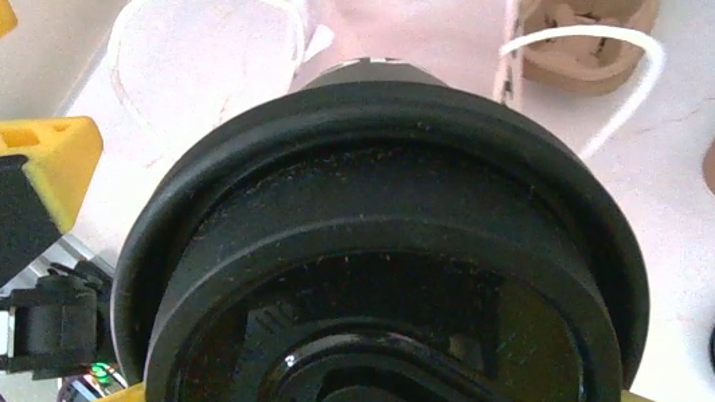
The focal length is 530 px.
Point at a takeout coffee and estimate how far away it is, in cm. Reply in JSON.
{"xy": [379, 344], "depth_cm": 6.9}
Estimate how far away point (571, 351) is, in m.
0.073
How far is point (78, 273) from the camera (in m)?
0.572
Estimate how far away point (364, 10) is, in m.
0.309
